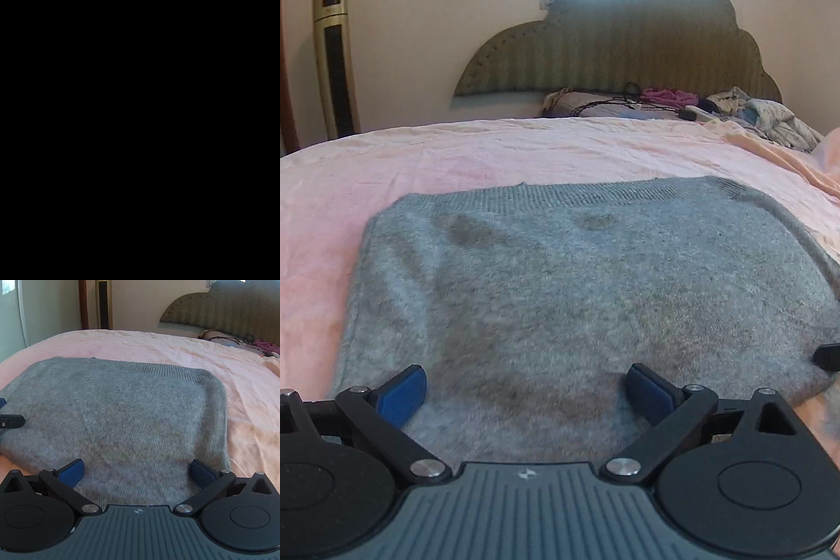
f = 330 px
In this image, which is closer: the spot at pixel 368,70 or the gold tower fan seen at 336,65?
gold tower fan seen at 336,65

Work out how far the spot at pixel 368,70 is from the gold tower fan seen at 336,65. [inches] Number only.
9.3

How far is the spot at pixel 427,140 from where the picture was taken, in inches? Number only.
19.0

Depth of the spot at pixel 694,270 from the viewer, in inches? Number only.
8.1

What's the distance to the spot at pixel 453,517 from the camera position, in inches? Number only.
1.8

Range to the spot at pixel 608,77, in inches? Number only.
51.9

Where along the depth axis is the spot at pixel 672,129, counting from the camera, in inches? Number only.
25.4

